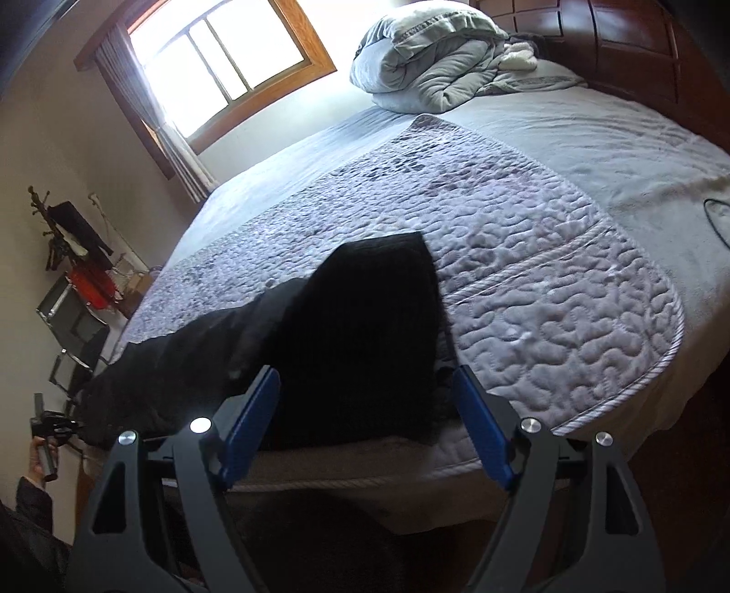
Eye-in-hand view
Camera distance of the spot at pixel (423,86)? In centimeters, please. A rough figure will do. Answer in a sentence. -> The spot at pixel (423,86) is at a depth of 73 centimeters.
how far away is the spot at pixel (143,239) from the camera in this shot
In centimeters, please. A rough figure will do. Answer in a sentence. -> Looking through the camera, the spot at pixel (143,239) is about 214 centimeters away.
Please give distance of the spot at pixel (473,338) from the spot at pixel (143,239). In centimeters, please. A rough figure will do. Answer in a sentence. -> The spot at pixel (143,239) lies at a distance from the spot at pixel (473,338) of about 310 centimeters.
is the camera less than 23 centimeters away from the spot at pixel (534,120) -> No
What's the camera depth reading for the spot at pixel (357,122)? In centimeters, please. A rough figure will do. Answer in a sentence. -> Along the camera's viewing axis, the spot at pixel (357,122) is 114 centimeters out.
